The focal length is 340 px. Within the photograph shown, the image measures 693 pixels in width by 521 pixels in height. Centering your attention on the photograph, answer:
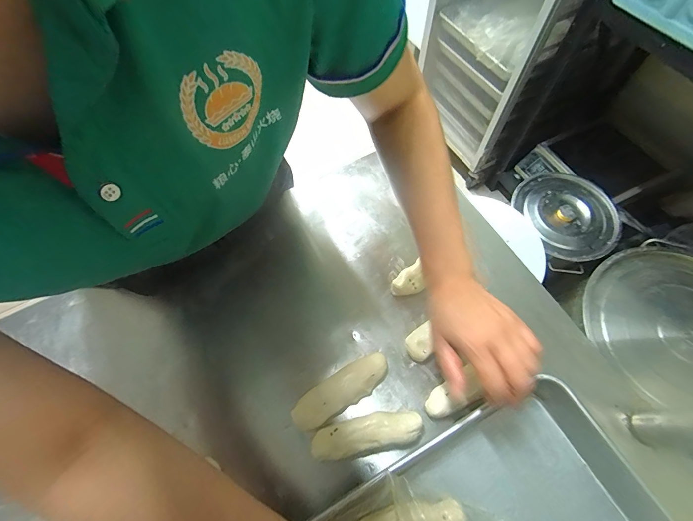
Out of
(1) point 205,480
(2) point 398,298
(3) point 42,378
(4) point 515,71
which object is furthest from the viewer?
(4) point 515,71

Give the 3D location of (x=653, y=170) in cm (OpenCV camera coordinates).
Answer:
(112.6, -33.0, 123.5)

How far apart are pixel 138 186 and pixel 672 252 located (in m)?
1.222

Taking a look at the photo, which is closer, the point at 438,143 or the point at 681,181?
the point at 438,143

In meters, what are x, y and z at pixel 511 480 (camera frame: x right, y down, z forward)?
(0.182, 0.243, 0.369)

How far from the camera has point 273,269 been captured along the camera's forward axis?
487mm

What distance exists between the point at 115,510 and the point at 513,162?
157.0 cm

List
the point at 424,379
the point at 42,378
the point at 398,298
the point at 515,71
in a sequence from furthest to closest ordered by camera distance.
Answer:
the point at 515,71
the point at 398,298
the point at 424,379
the point at 42,378

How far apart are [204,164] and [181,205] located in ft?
0.111

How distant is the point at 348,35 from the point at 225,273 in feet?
1.127

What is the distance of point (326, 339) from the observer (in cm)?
44.9

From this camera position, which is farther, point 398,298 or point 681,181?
point 681,181

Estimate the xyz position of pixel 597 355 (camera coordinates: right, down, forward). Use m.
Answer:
(0.316, 0.119, 0.423)

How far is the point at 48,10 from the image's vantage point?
0.129m

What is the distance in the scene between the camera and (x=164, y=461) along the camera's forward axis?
0.270 metres

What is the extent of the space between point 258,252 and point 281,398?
0.672 feet

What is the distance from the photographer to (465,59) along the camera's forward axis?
3.851ft

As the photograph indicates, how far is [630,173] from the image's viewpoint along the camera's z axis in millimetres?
1304

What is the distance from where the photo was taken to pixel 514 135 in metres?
1.313

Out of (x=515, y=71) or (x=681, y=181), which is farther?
(x=681, y=181)

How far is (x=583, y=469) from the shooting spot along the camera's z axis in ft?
1.209

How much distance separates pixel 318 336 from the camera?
45.4 centimetres

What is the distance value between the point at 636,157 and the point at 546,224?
616 millimetres
